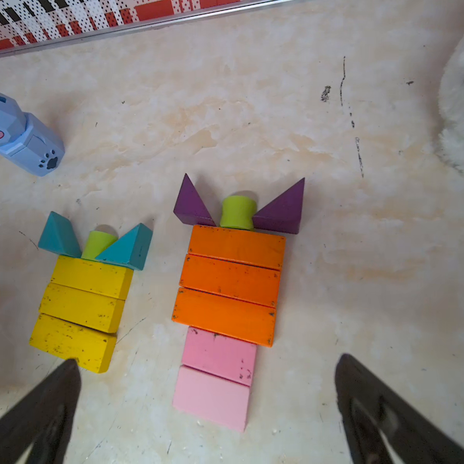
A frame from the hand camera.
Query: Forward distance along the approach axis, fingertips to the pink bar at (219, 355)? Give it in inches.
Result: about 3.4 inches
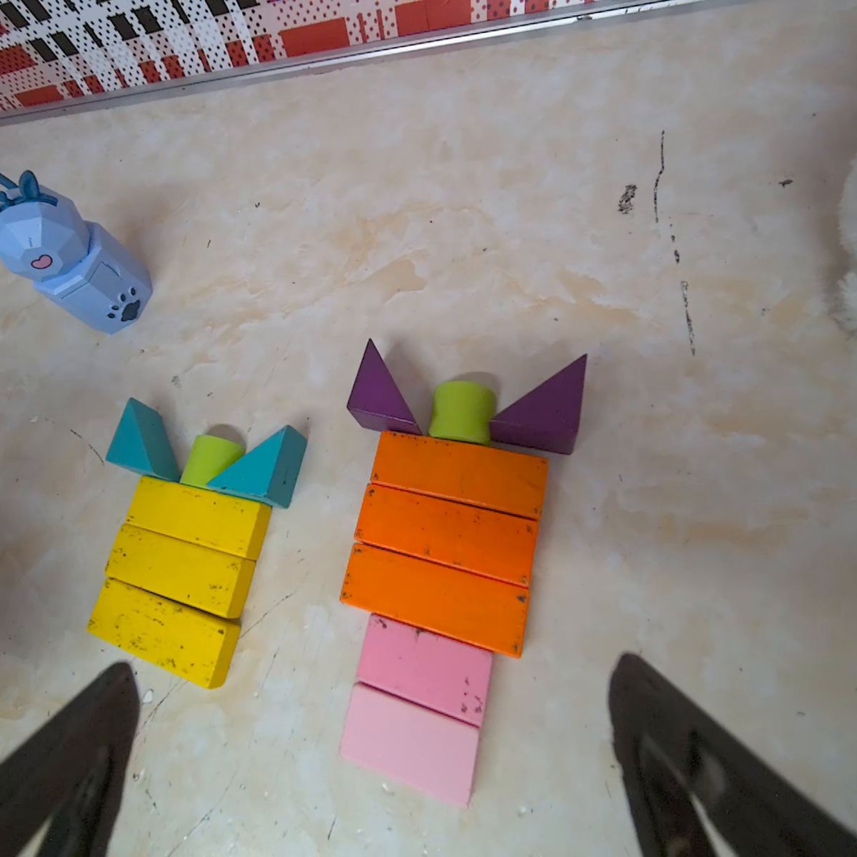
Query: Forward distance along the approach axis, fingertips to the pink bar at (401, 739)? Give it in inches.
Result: about 2.8 inches
